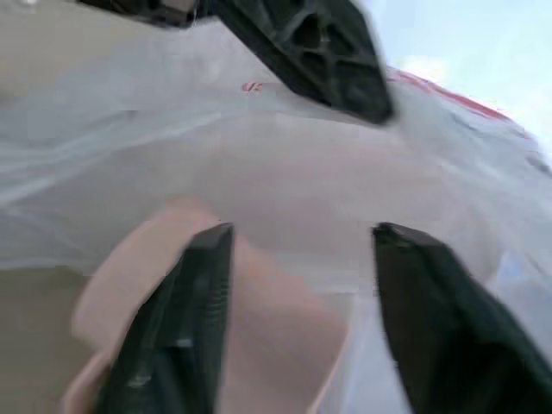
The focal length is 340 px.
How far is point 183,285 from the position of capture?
0.222 ft

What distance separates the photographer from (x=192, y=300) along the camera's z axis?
2.57 inches

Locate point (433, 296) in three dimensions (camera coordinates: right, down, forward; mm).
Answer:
(31, 17, 65)

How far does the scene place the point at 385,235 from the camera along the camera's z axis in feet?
0.29

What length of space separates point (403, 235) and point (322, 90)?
46 mm

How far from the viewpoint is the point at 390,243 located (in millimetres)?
85

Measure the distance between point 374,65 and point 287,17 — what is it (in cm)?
2.8

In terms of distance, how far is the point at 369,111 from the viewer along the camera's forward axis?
0.334 ft

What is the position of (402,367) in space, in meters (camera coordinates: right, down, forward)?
(0.030, 0.036, 0.076)

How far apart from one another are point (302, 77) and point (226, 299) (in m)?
0.06

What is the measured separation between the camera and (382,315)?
3.55 inches

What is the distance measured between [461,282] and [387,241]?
0.02 metres

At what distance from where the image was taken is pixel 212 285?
70 mm

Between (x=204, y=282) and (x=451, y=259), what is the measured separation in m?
0.05

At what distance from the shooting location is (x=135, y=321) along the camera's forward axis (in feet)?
0.21

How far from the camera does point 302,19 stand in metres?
0.09

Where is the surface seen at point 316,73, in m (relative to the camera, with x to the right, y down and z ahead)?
(0.012, -0.037, 0.094)
